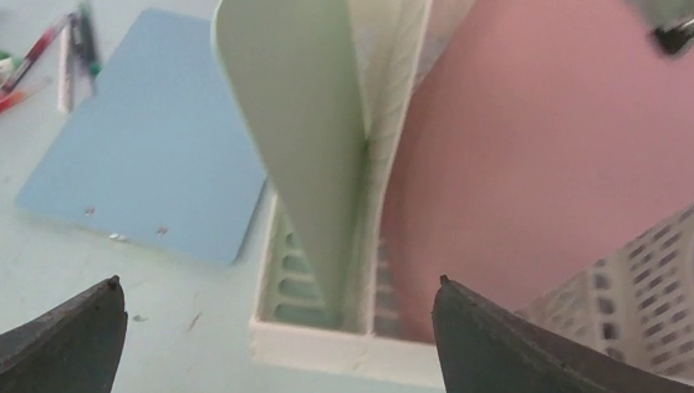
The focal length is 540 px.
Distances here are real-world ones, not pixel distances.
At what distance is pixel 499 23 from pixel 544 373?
1.099ft

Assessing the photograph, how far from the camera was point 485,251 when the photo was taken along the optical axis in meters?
0.375

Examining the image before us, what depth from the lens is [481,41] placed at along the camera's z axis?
15.78 inches

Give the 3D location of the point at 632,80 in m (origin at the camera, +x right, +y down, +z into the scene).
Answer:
(0.136, -0.055, 0.279)

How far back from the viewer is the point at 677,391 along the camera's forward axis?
0.081 m

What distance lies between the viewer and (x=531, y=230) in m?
0.338

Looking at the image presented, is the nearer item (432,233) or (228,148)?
(432,233)

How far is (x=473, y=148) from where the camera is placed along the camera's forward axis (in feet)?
1.315

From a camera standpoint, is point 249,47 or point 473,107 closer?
point 249,47

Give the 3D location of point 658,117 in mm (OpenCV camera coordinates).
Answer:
(141, -35, 264)

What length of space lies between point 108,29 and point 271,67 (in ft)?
1.475

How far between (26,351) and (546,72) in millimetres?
319

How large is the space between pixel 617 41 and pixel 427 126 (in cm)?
18.9

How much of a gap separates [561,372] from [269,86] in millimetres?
205

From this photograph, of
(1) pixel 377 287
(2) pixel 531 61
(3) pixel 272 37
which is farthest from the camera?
(1) pixel 377 287

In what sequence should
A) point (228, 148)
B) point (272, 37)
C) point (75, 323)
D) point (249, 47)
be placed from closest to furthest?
point (75, 323) → point (249, 47) → point (272, 37) → point (228, 148)

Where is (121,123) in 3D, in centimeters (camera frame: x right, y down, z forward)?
(-23.6, -7.6, 54.2)

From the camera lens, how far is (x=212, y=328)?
0.439m

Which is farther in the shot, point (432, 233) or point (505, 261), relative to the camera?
point (432, 233)

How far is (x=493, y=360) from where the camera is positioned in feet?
0.357

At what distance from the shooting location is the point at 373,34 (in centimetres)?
47.7

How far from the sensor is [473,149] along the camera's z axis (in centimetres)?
40.1

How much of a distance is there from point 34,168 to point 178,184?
0.477ft
